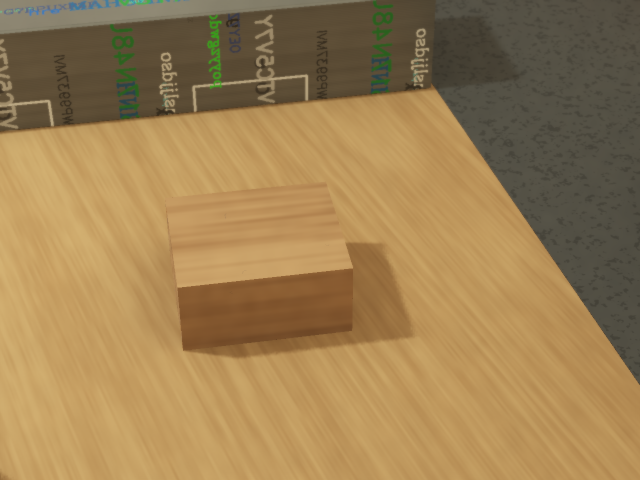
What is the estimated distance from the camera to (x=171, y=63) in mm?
433

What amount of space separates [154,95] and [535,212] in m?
0.134

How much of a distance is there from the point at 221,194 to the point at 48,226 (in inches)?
2.38

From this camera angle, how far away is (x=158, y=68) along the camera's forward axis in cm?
43.3

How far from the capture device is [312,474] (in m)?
0.315

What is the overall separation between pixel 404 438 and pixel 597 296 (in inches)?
3.12

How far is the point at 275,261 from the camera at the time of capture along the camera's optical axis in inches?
13.60

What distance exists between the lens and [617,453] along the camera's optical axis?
1.049 feet

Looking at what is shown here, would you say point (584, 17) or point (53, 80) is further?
point (584, 17)

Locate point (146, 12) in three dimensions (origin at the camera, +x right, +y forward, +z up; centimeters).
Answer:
(-5.7, 42.5, 7.4)

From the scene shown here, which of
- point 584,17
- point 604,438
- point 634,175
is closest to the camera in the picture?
point 604,438

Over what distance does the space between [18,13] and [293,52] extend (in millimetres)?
91

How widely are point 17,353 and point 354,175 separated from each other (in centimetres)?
12.5

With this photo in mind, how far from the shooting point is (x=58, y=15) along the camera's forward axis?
0.423 metres

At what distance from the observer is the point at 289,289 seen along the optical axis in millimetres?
344

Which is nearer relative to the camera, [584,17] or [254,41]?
[254,41]

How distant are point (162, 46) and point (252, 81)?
1.33 inches

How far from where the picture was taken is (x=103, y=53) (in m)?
0.426

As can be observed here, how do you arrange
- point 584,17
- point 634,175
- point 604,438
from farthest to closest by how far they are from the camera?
point 584,17
point 634,175
point 604,438

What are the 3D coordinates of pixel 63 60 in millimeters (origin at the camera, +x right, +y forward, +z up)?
(-84, 425, 59)

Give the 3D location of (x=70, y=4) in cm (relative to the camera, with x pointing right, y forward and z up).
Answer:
(-8.2, 43.0, 7.8)

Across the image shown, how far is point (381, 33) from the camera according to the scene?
44.1cm
